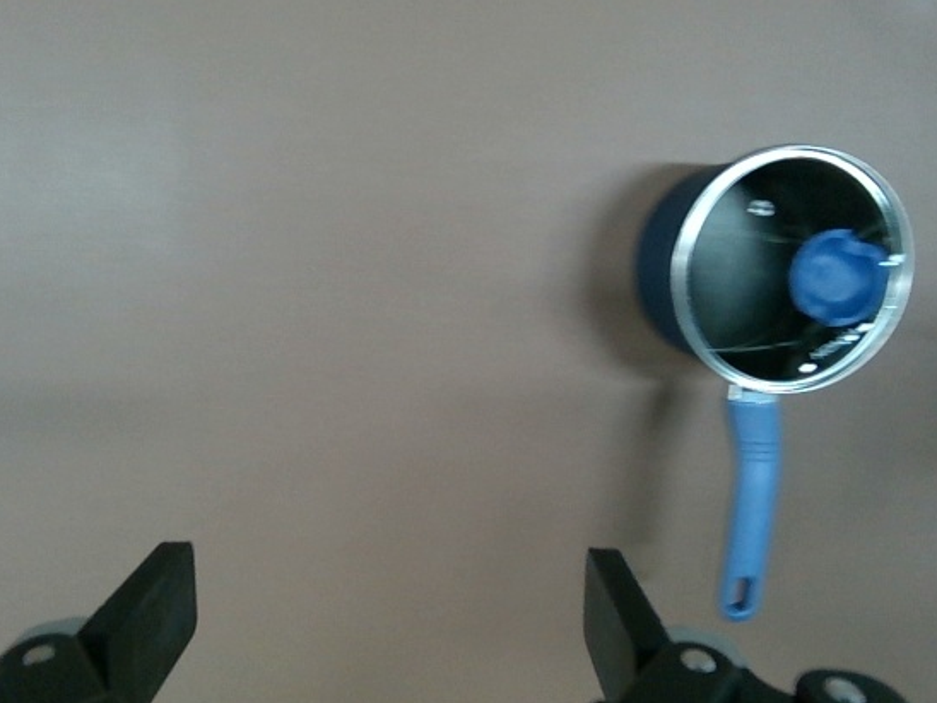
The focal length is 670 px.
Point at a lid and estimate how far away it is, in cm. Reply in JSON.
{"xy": [754, 301], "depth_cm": 52.3}
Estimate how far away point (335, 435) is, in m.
0.53
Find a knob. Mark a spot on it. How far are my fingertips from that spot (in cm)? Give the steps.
Where the fingertips would meet: pixel (391, 584), depth ≈ 16.4 cm
Knob: pixel (836, 276), depth ≈ 41.6 cm
Ahead = object depth − fingertip depth = 41.6 − 16.4 = 25.2 cm
Right of the fingertips ≈ 26.6 cm
Down from the fingertips ≈ -9.9 cm
Straight-line distance = √(ahead² + right² + down²) = √(25.2² + 26.6² + (-9.9)²) = 38.0 cm
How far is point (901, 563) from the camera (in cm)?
59.9
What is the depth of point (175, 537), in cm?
53.1
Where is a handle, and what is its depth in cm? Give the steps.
Position in the image: (754, 503)
Opposite edges: (746, 620), (756, 393)
Apparent size = √((756 − 746)² + (620 − 393)²) = 227 px
True size ≈ 16.9 cm
Depth = focal length × true size ÷ apparent size = 670 × 16.9 ÷ 227 = 49.9 cm
